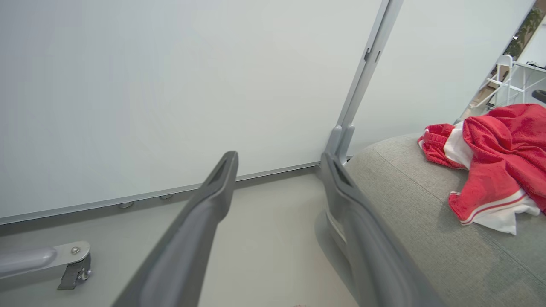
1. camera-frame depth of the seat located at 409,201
36.2 centimetres.
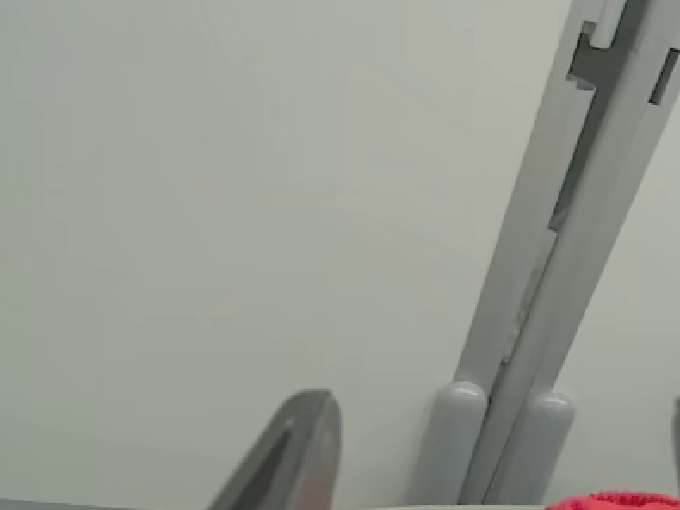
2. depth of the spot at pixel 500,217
54.7 centimetres.
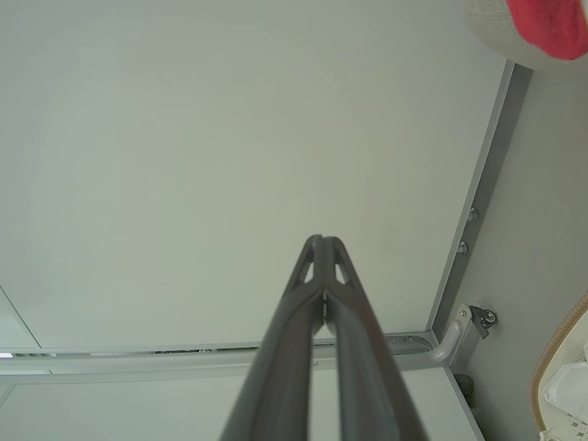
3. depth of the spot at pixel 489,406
71.1 centimetres.
